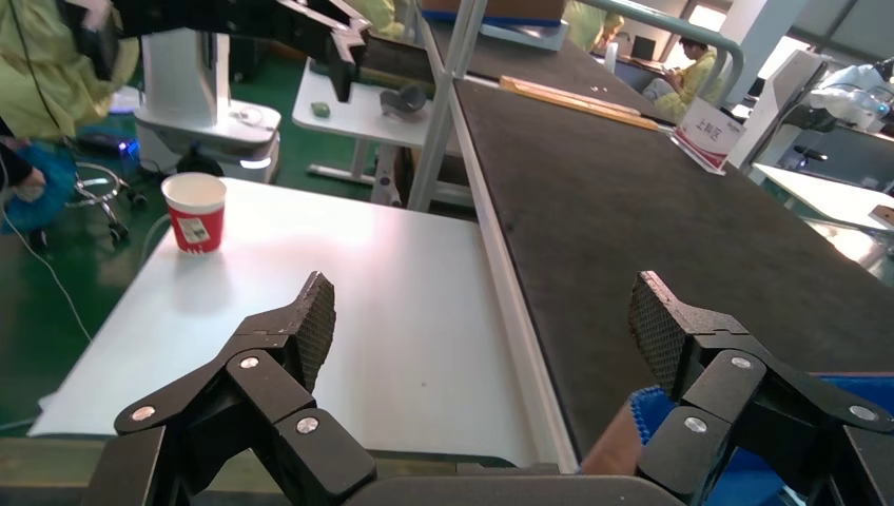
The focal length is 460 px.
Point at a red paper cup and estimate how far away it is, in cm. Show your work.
Pixel: (197, 210)
Edges: (193, 173), (193, 252)
Apparent span = 252 - 173 = 79 px
True span ≈ 11.6 cm
Distance = focal length · true span / apparent span = 460 · 11.6 / 79 = 67.5 cm
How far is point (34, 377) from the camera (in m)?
1.14
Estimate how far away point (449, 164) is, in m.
1.19
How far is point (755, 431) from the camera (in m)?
0.10
